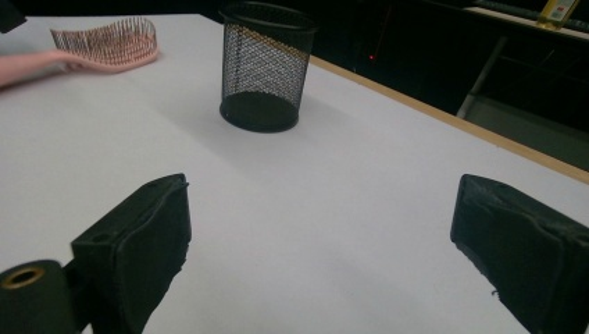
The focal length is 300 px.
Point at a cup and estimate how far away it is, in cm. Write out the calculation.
Pixel: (266, 71)
Opposite edges: (222, 66), (307, 66)
Apparent size = 307 - 222 = 85 px
Real size ≈ 7.6 cm
Depth = focal length * real size / apparent size = 300 * 7.6 / 85 = 26.8 cm
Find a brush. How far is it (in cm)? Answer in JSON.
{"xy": [104, 42], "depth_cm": 36.3}
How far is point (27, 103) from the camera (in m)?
0.265
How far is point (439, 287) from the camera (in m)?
0.182
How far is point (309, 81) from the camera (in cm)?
42.7
